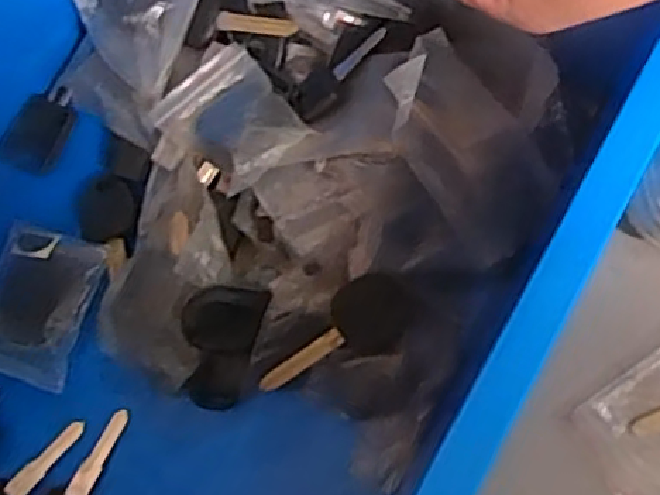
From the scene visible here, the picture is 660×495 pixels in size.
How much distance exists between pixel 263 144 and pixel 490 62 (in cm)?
11.3

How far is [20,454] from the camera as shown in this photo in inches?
16.03

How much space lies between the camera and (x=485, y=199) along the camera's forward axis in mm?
355

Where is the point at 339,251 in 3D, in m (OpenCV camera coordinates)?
(0.005, 0.001, 0.366)

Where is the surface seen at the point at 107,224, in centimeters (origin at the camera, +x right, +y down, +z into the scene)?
(-11.3, -1.2, 41.7)

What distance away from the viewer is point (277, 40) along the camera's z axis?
404 mm

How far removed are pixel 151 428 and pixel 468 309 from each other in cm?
16.7

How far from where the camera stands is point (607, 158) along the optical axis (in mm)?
263

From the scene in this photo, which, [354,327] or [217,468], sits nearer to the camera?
[354,327]

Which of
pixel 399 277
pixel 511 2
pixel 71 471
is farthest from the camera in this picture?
pixel 71 471

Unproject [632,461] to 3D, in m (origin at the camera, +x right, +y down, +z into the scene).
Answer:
(0.144, 0.101, 0.379)

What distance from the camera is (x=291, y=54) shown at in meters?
0.410

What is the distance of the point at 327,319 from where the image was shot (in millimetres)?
369

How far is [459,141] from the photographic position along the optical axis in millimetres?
353

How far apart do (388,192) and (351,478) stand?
138 millimetres

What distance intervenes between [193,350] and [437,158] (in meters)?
0.144

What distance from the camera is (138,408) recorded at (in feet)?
1.338

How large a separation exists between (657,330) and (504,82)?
0.147 m

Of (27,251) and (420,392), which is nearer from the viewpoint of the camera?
(420,392)

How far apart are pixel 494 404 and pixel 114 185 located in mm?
243

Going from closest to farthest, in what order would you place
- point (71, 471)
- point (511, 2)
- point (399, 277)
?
point (511, 2) → point (399, 277) → point (71, 471)

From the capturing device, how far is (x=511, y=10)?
0.224 m

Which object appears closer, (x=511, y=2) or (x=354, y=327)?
(x=511, y=2)
